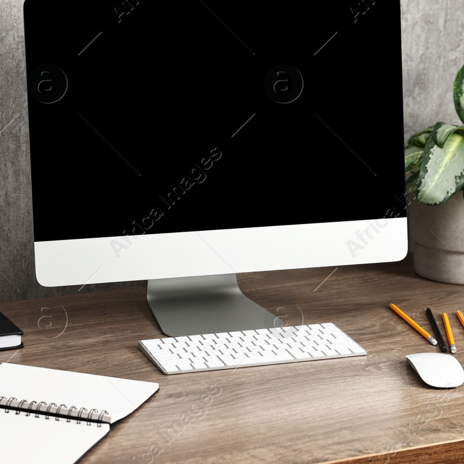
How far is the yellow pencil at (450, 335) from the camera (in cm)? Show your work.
Edges: (444, 312), (454, 354)
Actual size parallel to the image plane ≈ 6.3 cm
Size in the image = sqrt((454 - 444)^2 + (354 - 312)^2) = 43 px
Focal length ≈ 820 px
Depth = focal length * actual size / size in the image = 820 * 6.3 / 43 = 120.1 cm
